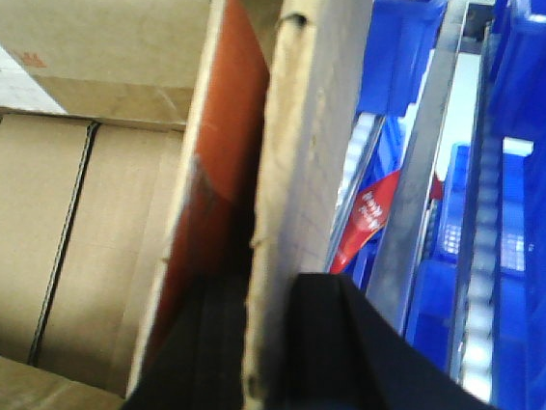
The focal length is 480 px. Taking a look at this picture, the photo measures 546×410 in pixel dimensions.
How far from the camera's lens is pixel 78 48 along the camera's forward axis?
0.19 m

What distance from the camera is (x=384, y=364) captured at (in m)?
0.07

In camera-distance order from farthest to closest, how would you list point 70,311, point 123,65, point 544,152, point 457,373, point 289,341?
point 544,152 → point 457,373 → point 70,311 → point 123,65 → point 289,341

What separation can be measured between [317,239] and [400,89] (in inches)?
20.15

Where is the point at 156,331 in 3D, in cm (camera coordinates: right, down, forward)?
(-2.4, 2.6, 9.9)

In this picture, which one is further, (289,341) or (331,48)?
(331,48)

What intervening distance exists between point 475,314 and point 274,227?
418 mm

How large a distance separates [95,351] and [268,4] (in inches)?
9.34

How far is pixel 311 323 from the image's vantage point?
0.09m

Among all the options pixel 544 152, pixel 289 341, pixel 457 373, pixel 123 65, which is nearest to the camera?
pixel 289 341

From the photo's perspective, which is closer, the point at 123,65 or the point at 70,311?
the point at 123,65

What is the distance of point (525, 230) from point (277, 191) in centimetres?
52.2

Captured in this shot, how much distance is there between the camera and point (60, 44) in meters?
0.19

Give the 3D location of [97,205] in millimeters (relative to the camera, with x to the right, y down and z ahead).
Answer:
(-109, 0, 295)

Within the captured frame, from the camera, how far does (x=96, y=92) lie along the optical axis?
236mm

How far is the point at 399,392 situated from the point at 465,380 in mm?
394

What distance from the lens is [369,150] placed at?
0.68 meters

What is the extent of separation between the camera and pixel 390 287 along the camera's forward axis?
43.8cm

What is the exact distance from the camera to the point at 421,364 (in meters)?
0.08

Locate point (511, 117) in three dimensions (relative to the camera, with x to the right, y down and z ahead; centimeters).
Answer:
(30.6, -11.3, 60.7)

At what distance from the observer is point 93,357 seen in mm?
273

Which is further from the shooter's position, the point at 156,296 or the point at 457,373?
the point at 457,373

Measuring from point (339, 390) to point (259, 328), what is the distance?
0.02 m
